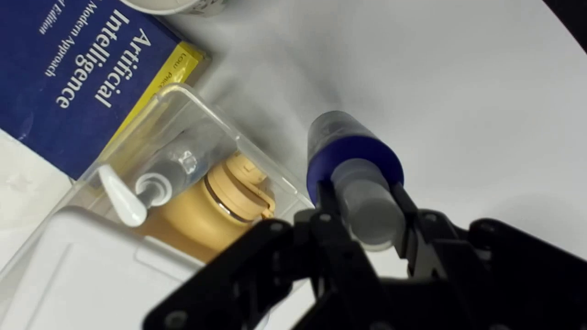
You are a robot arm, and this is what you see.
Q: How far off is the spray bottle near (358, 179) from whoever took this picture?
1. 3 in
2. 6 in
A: 2. 6 in
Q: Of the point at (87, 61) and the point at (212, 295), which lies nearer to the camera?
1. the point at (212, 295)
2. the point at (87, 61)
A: 1. the point at (212, 295)
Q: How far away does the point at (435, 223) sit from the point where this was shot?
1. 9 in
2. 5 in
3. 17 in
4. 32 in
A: 2. 5 in
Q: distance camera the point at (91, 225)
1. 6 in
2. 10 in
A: 2. 10 in
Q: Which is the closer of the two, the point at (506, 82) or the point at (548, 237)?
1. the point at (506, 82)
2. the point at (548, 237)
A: 1. the point at (506, 82)
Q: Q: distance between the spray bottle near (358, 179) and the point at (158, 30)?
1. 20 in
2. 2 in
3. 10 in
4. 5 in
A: 3. 10 in
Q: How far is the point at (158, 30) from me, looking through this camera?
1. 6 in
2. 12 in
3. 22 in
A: 2. 12 in
